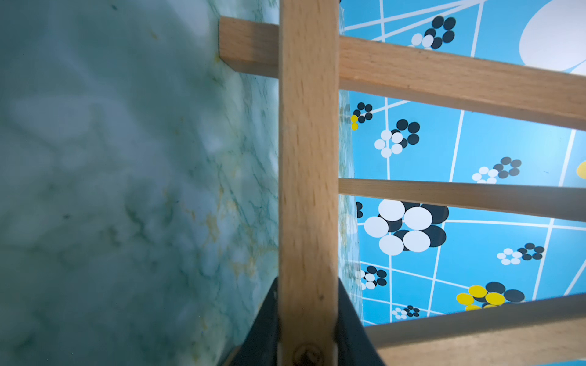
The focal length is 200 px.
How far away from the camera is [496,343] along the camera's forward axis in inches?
3.76

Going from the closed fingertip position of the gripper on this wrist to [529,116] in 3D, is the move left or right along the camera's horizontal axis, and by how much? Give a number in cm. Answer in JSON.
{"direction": "right", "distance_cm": 10.2}

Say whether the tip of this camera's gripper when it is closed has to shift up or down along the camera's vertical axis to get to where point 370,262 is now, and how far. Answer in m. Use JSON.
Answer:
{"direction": "down", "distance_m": 0.167}

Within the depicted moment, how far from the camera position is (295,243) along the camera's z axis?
0.066 metres

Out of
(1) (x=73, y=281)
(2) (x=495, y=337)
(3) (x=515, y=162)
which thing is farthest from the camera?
(3) (x=515, y=162)

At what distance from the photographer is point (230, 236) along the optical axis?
0.105 m

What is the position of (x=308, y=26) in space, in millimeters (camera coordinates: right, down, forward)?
(2, -45, 68)

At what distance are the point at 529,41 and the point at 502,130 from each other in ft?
0.408

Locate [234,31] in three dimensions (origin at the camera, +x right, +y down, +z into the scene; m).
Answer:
(-0.032, -0.060, 0.094)

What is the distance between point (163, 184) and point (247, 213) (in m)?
0.050

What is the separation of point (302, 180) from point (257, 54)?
0.063 metres

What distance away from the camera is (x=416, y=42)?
356mm

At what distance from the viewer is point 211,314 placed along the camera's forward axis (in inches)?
3.68

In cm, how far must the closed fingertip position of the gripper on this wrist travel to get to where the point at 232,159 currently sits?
6.8

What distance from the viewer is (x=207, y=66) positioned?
9.2 cm

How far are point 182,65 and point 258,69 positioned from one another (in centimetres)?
3.3

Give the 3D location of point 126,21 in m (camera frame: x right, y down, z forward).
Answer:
(-0.055, -0.044, 0.063)

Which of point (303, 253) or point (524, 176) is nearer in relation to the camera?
point (303, 253)

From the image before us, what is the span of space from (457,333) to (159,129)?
15.2cm

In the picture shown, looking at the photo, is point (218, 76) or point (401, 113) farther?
point (401, 113)

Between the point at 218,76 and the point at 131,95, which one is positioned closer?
the point at 131,95

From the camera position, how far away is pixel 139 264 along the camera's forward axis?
0.067m

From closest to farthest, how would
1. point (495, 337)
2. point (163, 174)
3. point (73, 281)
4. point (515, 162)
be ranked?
point (73, 281) → point (163, 174) → point (495, 337) → point (515, 162)

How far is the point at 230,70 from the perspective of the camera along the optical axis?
10.5cm

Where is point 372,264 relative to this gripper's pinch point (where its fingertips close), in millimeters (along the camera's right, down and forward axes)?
(180, 173, 434)

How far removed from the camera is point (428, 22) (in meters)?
0.339

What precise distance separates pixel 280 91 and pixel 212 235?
0.068m
